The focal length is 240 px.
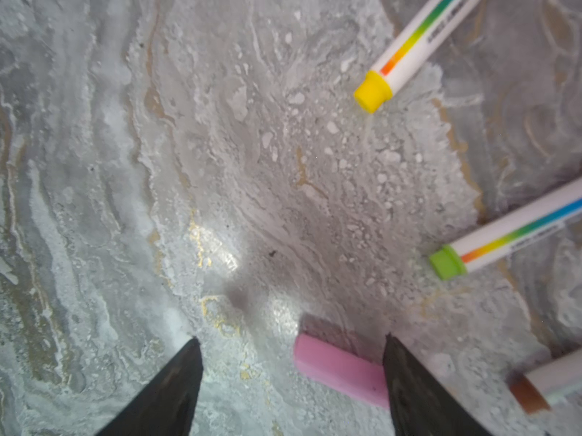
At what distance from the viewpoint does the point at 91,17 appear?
8.9 centimetres

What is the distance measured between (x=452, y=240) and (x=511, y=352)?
50 millimetres

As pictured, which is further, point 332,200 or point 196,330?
point 196,330

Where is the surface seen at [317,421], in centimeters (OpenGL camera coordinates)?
(1.3, -9.0, -11.7)

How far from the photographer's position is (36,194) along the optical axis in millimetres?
110

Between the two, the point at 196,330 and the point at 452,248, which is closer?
the point at 452,248

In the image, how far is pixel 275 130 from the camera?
0.291 ft

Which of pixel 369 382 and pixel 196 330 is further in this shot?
pixel 196 330

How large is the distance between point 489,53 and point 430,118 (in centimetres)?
2.3

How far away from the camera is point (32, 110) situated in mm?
101

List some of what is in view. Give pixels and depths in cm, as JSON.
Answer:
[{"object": "short pink pen cap", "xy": [339, 371], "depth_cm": 9.6}]

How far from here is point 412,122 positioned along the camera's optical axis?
0.082 m

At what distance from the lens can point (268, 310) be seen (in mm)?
107

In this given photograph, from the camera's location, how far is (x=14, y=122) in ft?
0.338

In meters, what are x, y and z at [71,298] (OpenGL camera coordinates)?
(-0.108, -0.037, -0.121)

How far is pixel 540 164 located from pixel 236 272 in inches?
4.50

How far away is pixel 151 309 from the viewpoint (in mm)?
116

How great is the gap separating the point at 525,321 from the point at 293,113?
11.2cm
